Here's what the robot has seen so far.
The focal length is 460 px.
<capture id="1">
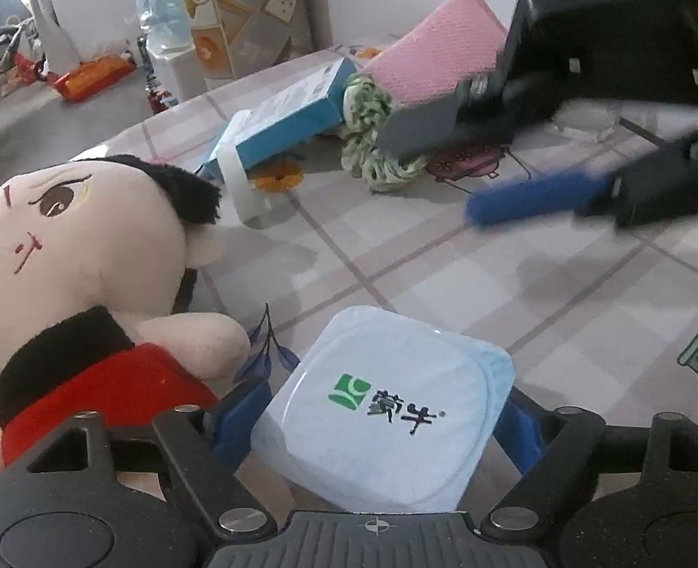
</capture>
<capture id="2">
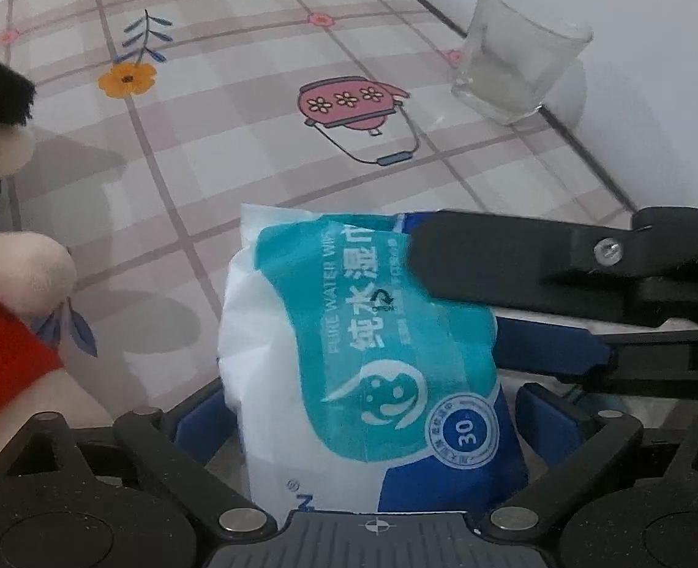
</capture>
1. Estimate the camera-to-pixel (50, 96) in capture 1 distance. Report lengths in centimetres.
Around 195.4cm
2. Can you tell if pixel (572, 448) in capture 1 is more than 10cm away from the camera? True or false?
False
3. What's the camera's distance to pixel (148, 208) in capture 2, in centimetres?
Around 18.4cm
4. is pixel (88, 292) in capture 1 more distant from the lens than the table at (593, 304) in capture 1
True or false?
False
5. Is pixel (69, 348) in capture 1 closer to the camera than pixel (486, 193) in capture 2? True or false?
True
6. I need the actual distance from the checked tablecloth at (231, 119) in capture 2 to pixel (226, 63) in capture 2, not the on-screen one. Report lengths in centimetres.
Around 5.2cm
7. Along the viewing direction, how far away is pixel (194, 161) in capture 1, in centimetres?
Around 34.8cm
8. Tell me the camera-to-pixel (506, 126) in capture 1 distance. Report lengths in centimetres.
Around 10.3cm
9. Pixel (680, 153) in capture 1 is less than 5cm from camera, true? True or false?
False
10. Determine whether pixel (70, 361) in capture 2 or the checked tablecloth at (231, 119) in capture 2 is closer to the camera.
Pixel (70, 361) in capture 2
